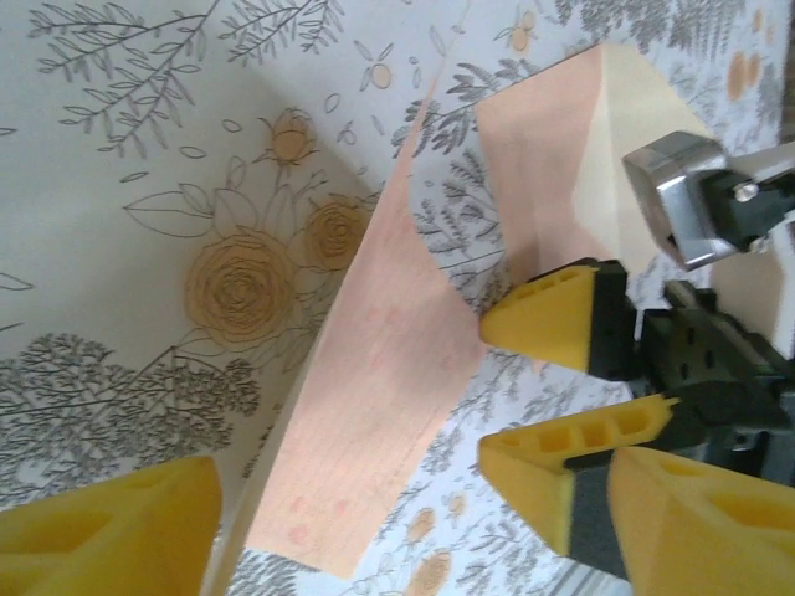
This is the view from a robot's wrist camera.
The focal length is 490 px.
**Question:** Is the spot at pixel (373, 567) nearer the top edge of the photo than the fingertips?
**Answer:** no

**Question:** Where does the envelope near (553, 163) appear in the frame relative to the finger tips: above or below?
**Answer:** above

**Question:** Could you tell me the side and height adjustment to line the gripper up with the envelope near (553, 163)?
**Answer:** right by 8.2 cm and up by 2.2 cm

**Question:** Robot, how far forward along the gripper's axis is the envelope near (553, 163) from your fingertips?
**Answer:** ~20.6 cm

